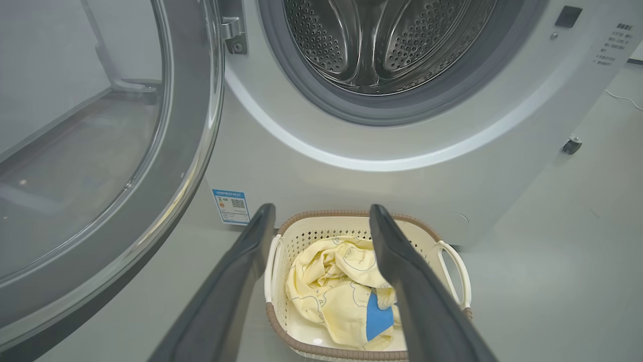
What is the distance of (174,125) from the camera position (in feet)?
0.69

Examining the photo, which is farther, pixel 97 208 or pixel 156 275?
pixel 156 275

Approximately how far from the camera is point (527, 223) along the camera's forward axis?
0.62 metres

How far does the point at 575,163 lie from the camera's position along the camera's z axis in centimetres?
84.0

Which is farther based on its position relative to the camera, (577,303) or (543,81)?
(577,303)

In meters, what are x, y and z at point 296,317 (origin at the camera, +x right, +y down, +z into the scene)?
(-0.040, 0.231, 0.405)

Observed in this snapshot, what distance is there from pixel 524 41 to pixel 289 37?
10.86 inches

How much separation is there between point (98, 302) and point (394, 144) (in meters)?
0.37

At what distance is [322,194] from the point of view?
0.45m

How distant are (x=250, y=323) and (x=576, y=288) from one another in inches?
26.13

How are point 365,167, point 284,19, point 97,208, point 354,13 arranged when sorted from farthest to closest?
point 354,13
point 365,167
point 284,19
point 97,208

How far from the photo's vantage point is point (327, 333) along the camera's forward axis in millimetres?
390

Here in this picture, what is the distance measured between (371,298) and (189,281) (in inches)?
13.53

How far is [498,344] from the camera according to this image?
0.41 m

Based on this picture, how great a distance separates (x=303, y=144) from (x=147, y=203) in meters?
0.24

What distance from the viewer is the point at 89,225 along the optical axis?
0.611 feet

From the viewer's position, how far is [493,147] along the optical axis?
0.36 metres

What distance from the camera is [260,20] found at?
0.28 metres

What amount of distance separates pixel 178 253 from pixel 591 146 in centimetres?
145.8

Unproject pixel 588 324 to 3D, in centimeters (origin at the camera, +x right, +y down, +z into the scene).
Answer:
(51.4, 28.4, 44.3)

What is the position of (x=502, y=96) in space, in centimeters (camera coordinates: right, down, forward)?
(24.3, -10.6, 32.4)

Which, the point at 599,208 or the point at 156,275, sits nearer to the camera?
the point at 156,275

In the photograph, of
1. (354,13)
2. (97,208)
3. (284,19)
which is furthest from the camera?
(354,13)
